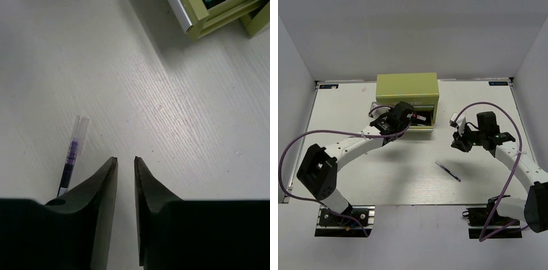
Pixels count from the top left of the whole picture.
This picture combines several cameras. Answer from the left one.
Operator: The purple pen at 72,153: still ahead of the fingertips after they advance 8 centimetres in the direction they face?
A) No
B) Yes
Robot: A
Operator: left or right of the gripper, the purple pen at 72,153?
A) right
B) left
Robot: B
